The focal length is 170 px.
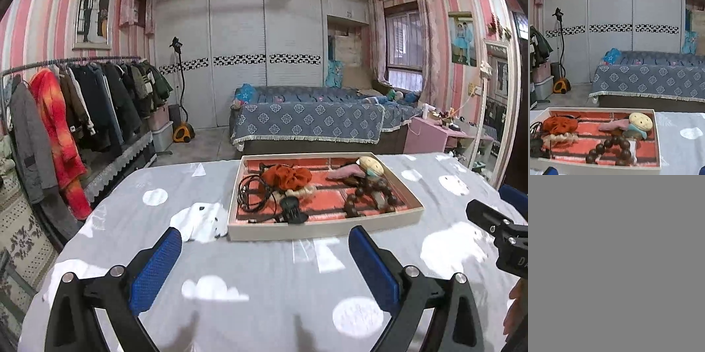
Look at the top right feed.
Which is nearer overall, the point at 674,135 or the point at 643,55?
the point at 674,135

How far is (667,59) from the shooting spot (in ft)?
10.33

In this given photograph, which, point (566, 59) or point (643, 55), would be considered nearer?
point (643, 55)

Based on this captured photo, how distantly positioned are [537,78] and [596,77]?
164.2 cm

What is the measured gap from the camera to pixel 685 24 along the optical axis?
336.7 centimetres

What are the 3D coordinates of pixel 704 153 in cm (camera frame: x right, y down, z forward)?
(18.7, 13.6, 31.2)

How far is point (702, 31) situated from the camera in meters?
3.37

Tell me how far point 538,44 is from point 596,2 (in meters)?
1.62

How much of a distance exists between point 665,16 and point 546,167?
3619mm

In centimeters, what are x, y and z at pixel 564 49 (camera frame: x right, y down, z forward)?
(-115.1, -85.9, 354.9)

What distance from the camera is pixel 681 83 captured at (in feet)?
5.23

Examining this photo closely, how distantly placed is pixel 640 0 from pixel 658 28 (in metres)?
0.71

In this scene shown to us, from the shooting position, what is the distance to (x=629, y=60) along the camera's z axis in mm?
2924

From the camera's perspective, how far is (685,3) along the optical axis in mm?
3156

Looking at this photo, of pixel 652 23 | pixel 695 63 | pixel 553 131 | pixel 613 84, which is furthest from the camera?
pixel 652 23

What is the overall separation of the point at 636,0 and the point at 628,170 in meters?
3.58

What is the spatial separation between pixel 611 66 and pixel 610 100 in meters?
0.34

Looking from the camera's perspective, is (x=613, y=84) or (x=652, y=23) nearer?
(x=613, y=84)

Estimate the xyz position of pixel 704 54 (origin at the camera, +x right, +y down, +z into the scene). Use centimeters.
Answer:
(188.9, -79.1, 337.0)

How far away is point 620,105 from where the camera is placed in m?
1.70

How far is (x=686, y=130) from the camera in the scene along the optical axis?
0.41m

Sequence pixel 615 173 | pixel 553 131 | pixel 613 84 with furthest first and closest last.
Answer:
1. pixel 613 84
2. pixel 553 131
3. pixel 615 173

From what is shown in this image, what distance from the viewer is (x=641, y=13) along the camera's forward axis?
3301mm
